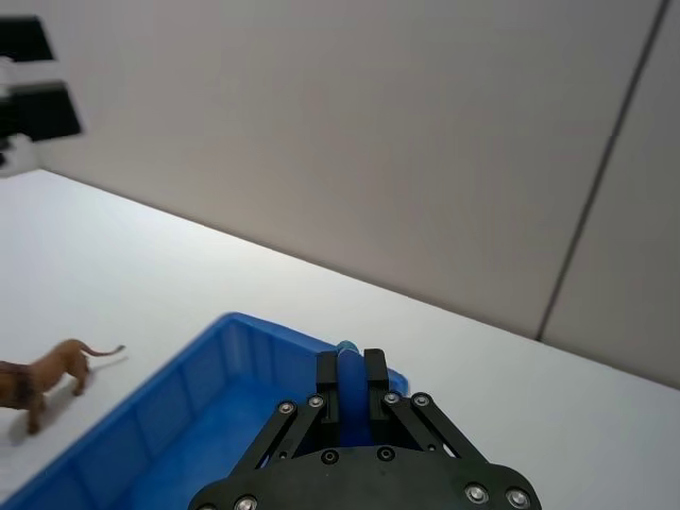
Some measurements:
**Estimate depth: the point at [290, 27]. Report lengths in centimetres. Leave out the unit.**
46.1

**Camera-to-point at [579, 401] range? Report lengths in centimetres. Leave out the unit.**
39.9

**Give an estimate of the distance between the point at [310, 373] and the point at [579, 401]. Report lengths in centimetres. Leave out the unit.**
26.1

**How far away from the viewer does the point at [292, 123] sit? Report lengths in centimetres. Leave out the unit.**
51.6

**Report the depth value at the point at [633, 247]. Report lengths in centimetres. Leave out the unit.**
38.3

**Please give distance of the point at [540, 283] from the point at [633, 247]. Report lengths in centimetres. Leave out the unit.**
9.2

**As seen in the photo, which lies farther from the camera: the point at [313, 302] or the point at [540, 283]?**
point at [313, 302]

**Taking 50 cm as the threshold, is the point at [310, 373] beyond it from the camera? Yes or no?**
No

